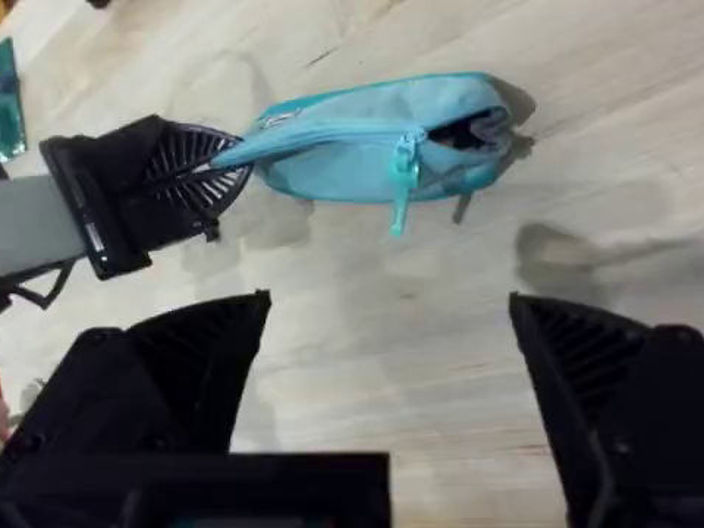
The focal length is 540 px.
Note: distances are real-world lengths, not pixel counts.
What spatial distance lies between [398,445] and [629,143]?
287 mm

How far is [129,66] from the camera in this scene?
2.009 ft

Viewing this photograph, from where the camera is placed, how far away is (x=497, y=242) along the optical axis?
369mm

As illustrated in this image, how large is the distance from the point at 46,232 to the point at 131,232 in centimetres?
5.1

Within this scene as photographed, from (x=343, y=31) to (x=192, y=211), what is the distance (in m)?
0.188

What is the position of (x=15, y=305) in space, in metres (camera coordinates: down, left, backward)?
(0.063, 0.511, -0.850)

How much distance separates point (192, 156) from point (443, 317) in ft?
0.717

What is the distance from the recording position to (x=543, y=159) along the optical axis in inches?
13.56

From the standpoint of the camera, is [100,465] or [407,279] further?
[407,279]

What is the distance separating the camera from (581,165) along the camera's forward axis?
0.330 metres

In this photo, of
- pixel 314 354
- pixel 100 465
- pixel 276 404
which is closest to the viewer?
pixel 100 465

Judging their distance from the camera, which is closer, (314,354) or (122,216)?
(122,216)

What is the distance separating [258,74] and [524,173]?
0.268 metres

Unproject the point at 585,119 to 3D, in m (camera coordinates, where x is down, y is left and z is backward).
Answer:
(-0.090, -0.146, -0.326)

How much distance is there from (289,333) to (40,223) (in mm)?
224

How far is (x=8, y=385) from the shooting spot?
0.896m

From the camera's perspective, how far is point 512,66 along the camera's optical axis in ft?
1.149

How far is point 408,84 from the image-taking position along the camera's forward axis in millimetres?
350

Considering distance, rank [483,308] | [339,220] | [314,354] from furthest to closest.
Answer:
[314,354] → [339,220] → [483,308]

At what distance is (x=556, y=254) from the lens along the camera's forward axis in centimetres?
34.6

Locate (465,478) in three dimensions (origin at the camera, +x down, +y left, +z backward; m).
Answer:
(0.164, -0.087, -0.406)

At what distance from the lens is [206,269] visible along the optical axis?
56.5 centimetres

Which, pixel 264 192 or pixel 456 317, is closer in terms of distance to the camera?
pixel 456 317
